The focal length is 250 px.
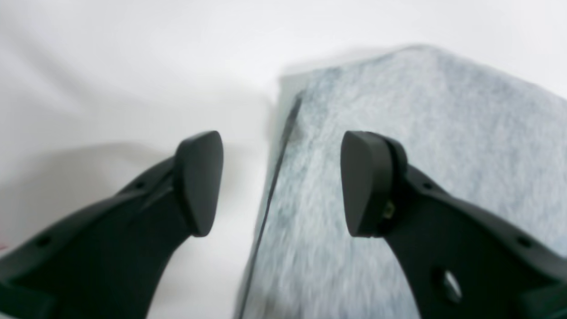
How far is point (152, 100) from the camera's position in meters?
0.149

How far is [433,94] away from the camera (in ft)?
0.520

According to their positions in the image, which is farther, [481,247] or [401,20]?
[401,20]

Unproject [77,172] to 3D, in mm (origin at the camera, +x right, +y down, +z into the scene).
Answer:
(-120, 8, 145)

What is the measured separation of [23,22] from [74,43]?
3.1cm

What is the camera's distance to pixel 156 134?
14.9 centimetres

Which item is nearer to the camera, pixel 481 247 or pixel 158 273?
pixel 481 247

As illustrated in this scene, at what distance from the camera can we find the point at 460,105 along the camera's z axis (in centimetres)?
15.9

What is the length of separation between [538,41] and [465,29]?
0.056m

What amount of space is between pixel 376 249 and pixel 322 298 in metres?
0.047

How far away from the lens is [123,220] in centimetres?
6.5

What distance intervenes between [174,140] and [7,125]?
9.4 cm

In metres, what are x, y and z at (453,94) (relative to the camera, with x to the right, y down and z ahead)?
(0.112, -0.042, 0.159)

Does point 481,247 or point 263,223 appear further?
point 263,223

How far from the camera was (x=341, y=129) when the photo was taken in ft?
0.508

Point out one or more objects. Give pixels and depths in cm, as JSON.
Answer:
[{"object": "t-shirt", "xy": [459, 129], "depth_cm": 16.0}]

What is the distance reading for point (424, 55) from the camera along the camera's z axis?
15.8 cm

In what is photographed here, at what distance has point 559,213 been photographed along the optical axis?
0.532 feet
